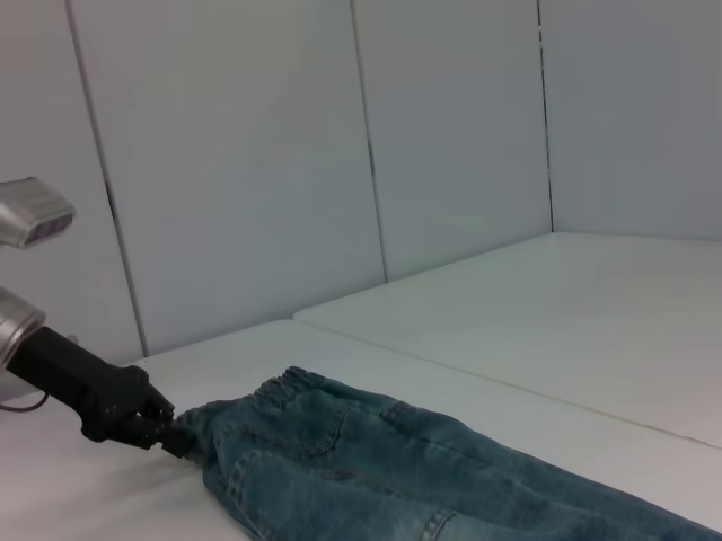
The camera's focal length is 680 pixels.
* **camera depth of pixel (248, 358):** 81 cm.
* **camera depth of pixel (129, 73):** 82 cm.
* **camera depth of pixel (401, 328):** 85 cm.
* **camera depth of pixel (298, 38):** 94 cm.
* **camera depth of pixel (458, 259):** 116 cm.
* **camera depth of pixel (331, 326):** 90 cm.
